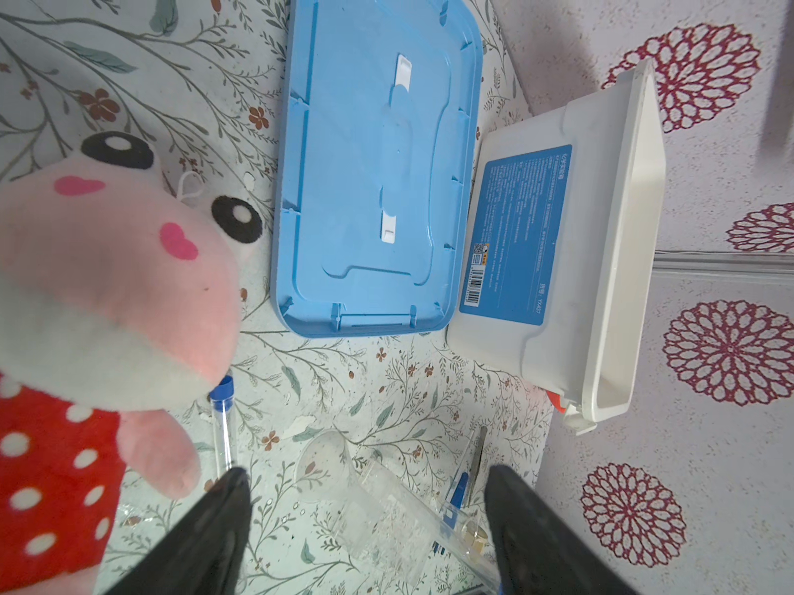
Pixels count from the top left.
### If the gripper slid straight sideways into the blue printed label seen at [525, 180], which side of the blue printed label seen at [525, 180], as the camera sees it, would take the hit, right or left?
A) left
B) right
A) left

### Of the right or left border of the picture, which does the pink plush seen at [91, 283] sit nearer to?
A) left
B) right
A) left

### Is this statement true or false: the blue lid seen at [386, 63] is not to the right of the pink plush seen at [91, 283]?
A) true
B) false
B) false

### If objects were handed over in order from the top of the image to the bottom, which of the pink plush seen at [91, 283] or the blue printed label seen at [525, 180] would be handed over last?
A) the blue printed label
B) the pink plush
B) the pink plush

### Which edge of the image, left or right, is the gripper closer to than the blue printed label seen at [525, 180] is?
A) left
B) right
A) left

### If the image is covered over from the bottom upward, is the pink plush seen at [91, 283] hidden before the blue printed label seen at [525, 180]?
A) no
B) yes
B) yes

